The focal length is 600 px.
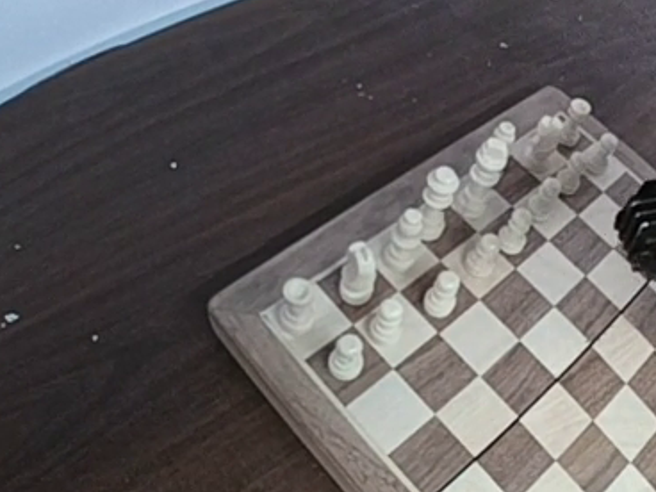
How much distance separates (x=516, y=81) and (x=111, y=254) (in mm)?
319

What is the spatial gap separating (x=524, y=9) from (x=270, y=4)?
0.740 ft

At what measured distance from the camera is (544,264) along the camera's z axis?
1.050 feet

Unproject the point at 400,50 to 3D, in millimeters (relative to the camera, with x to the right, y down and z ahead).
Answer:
(55, -151, 446)

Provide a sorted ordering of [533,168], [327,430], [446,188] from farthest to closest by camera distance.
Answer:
1. [533,168]
2. [446,188]
3. [327,430]

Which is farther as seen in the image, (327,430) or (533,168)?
(533,168)

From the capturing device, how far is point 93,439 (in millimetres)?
278

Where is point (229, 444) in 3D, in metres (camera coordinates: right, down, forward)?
(-0.049, 0.098, 0.283)

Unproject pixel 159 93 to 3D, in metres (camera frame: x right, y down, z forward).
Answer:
(-0.119, -0.108, 0.406)

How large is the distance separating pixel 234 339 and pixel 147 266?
81mm

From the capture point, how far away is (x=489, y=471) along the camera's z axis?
258 mm

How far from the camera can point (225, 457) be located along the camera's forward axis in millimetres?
280

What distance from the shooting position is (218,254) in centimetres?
34.0

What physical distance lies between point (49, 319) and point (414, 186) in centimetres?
22.2

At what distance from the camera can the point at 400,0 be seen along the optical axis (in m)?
0.483

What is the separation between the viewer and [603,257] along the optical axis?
1.067ft

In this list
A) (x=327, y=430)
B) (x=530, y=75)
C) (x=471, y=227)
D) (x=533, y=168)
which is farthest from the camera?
(x=530, y=75)

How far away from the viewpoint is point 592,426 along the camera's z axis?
27.1 centimetres

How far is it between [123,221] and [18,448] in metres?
0.146

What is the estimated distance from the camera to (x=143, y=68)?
421 mm

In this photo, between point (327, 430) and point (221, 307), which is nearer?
point (327, 430)

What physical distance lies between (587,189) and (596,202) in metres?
0.010
